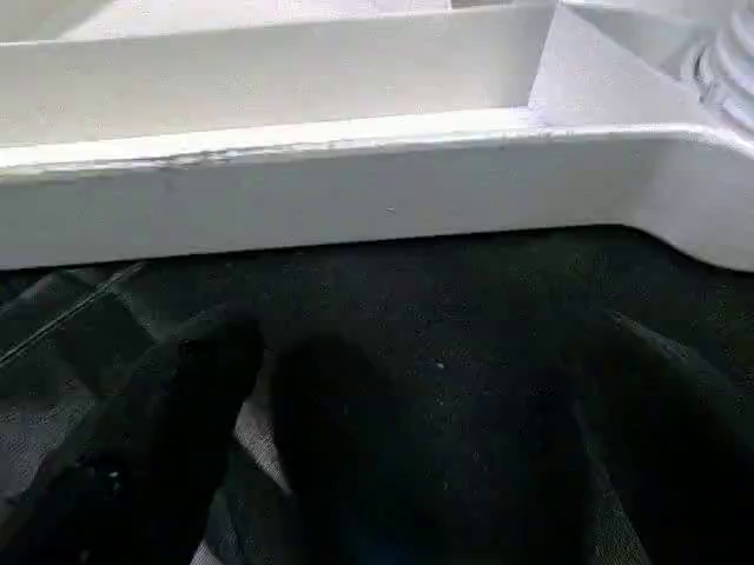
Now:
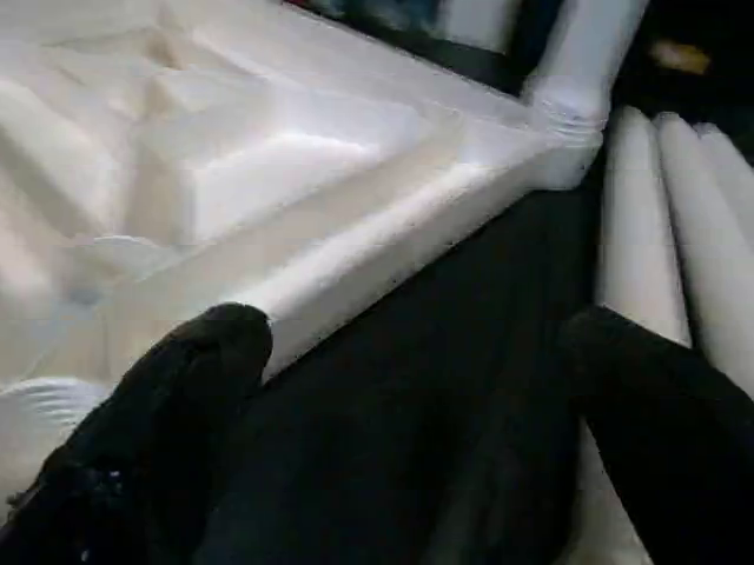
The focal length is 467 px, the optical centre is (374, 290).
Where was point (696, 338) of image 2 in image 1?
out of view
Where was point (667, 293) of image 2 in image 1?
out of view
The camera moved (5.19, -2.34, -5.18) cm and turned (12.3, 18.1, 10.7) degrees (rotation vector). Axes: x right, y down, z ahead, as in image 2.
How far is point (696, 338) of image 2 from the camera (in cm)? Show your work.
In image 1: out of view, so can't triangulate
Depth by eye ≈ 20.7 cm
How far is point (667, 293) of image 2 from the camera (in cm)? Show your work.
In image 1: out of view, so can't triangulate
Depth by eye ≈ 20.8 cm
